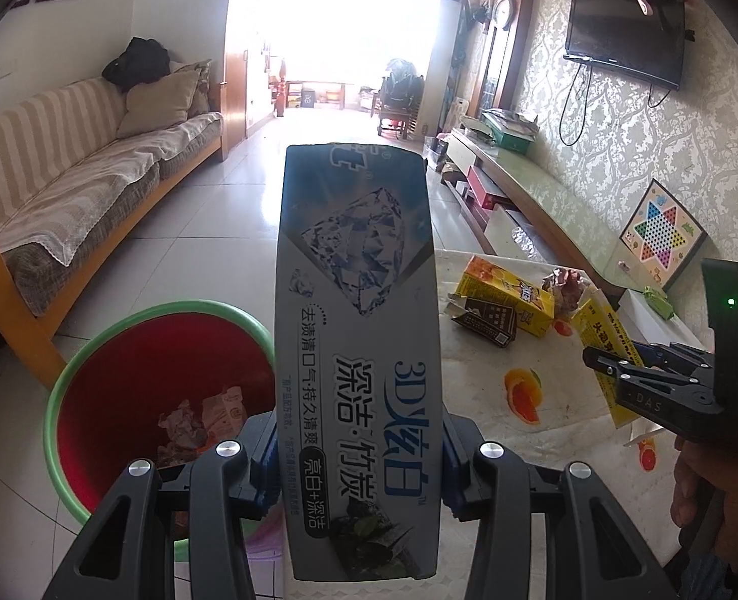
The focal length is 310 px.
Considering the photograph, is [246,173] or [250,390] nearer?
[250,390]

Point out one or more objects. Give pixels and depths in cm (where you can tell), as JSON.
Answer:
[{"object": "long grey toothpaste box", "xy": [356, 338], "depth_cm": 8.5}, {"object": "low cabinet", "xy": [537, 187], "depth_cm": 105.8}, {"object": "sofa", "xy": [73, 197]}]

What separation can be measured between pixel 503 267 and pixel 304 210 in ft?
1.45

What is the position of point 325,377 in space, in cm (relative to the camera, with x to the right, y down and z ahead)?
(-1.2, 2.1, 8.2)

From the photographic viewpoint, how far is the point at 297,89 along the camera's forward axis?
3.73 meters

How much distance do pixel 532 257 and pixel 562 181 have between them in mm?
724

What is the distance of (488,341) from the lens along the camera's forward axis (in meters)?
0.34

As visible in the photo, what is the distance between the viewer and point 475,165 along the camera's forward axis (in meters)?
1.41

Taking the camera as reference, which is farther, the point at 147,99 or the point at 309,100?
the point at 309,100

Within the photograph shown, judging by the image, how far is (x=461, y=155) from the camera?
1589 mm

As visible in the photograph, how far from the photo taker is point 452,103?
98.35 inches

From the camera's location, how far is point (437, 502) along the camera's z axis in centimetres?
7.7

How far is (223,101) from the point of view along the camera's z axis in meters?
1.59

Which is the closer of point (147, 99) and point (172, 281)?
point (172, 281)

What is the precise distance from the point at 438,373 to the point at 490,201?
1316 millimetres

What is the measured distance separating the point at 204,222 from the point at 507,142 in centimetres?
165.6

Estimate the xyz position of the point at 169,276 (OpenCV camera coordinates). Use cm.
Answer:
(-71.9, -9.2, 95.5)

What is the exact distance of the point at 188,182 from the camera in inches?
61.40
